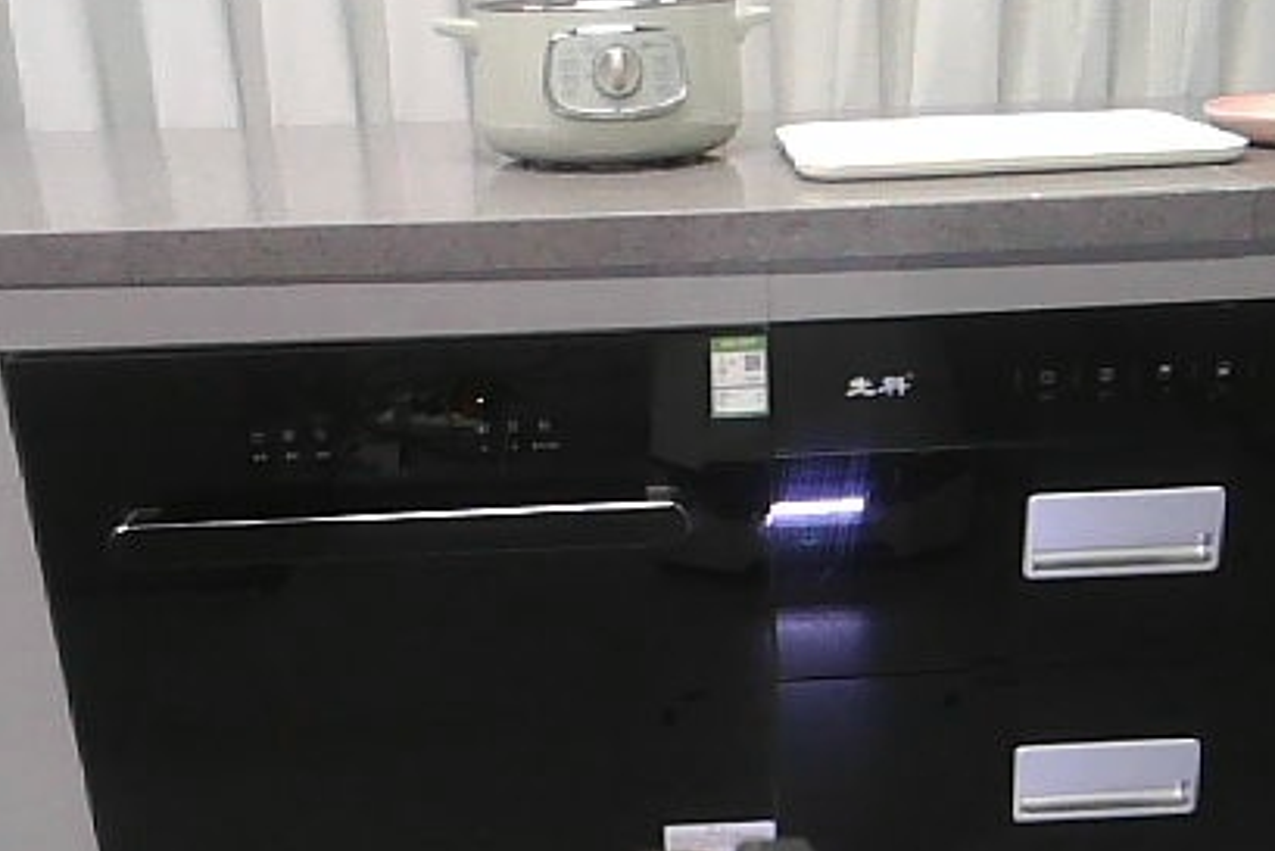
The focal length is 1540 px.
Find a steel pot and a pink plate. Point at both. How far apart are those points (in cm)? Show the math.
Steel pot: at (590, 79), depth ≈ 130.1 cm
Pink plate: at (1239, 113), depth ≈ 140.1 cm
Gap across the image ≈ 57.9 cm
Depth gap = 140.1 - 130.1 = 10.0 cm
Distance = √(gap across the image² + depth gap²) = √(57.9² + 10.0²) = 58.8 cm
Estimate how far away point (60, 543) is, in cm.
123.6
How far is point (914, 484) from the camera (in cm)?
126.5
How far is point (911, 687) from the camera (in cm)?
133.7
